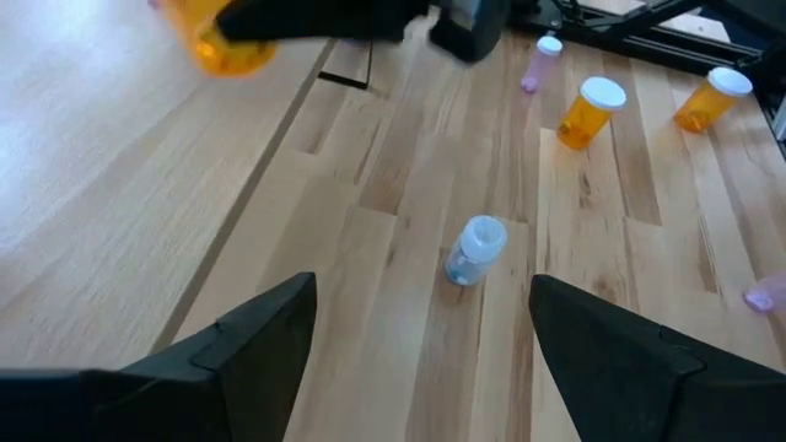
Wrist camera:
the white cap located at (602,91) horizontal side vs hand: right
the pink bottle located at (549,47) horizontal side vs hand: right
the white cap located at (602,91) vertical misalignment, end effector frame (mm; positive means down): -46
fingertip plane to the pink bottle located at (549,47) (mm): 400
